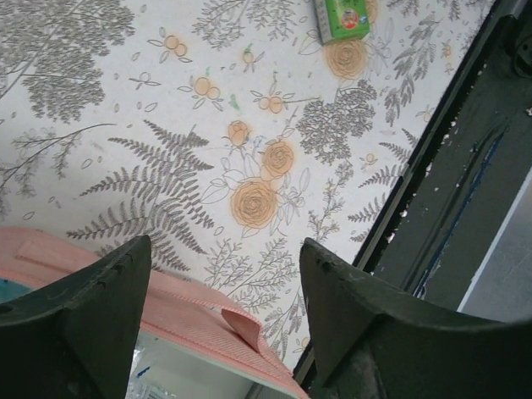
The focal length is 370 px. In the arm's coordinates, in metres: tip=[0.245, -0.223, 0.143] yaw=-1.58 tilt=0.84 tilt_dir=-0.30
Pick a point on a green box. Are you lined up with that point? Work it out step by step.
Green box: at (342, 14)
Where the gripper would land if it went straight down: (171, 211)
Gap right in the picture ≈ 0.128 m
Gap up in the picture ≈ 0.152 m
Picture right, in the arm's axes = (cos(yaw), sin(yaw)) = (cos(-1.58), sin(-1.58)) = (-0.009, -1.000)
Picture up, in the arm's axes = (-sin(yaw), cos(yaw)) = (1.000, -0.009)
Move = gap right · picture right + gap up · picture up = 0.128 · (-0.009, -1.000) + 0.152 · (1.000, -0.009) = (0.151, -0.129) m
New position = tip + move = (0.245, -0.223) + (0.151, -0.129) = (0.396, -0.352) m
Length of the move = √(0.151² + (-0.129)²) = 0.199 m
Lined up (within 0.02 m)? 0.199 ≥ 0.02, so no
